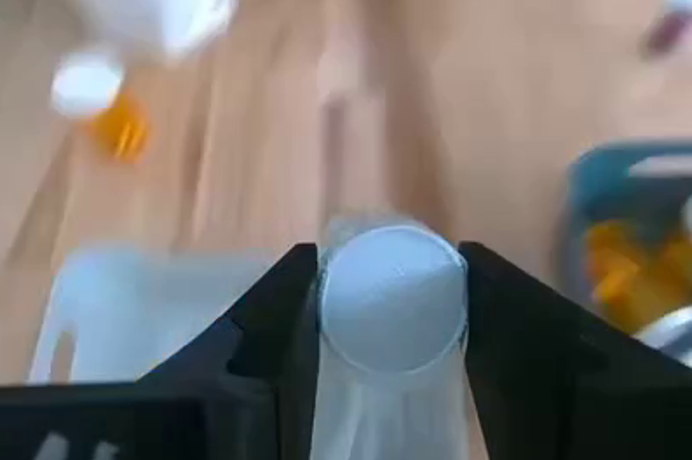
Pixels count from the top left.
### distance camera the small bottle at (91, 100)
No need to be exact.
36 centimeters.

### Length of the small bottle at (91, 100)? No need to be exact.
7 centimeters.

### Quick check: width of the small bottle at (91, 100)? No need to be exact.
4 centimeters.

